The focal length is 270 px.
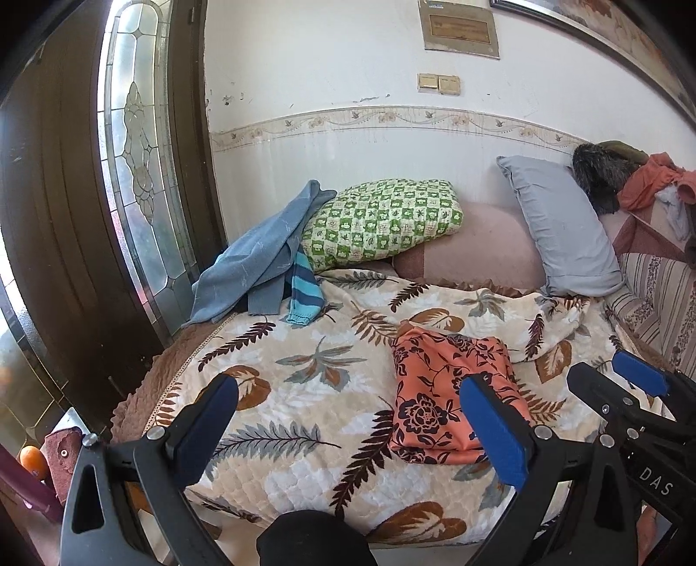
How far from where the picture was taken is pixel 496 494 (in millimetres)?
276

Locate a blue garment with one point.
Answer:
(257,257)

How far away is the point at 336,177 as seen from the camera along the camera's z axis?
42.47 inches

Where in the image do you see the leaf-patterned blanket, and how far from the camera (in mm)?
[305, 370], 518 mm

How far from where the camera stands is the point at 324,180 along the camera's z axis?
3.600ft

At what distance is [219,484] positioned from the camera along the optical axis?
315 mm

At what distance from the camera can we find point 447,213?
0.739 meters

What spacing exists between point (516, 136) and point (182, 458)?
127.8 cm

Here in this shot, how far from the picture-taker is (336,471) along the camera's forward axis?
33.8cm

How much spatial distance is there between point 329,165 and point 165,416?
1.080 metres

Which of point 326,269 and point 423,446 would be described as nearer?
point 423,446

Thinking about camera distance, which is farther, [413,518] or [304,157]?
[304,157]

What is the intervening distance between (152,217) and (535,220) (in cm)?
139.1

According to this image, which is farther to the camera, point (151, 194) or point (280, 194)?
point (280, 194)

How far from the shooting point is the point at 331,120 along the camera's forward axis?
3.102ft

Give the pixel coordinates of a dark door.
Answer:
[65,218]

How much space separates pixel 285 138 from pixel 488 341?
1119 millimetres

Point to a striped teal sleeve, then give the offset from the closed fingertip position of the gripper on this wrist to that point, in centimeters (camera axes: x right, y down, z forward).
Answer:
(305,292), offset (-11.5, -5.6, 60.2)

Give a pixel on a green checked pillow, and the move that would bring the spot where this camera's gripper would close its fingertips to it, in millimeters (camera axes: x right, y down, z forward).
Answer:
(383, 222), offset (109, -264, 638)

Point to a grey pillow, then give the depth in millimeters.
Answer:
[561,227], 642 millimeters

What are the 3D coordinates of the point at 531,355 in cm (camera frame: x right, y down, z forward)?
(41.7, 12.6, 49.2)

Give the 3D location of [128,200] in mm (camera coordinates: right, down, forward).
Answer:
(-776, -355, 665)

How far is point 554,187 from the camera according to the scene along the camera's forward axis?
0.693m
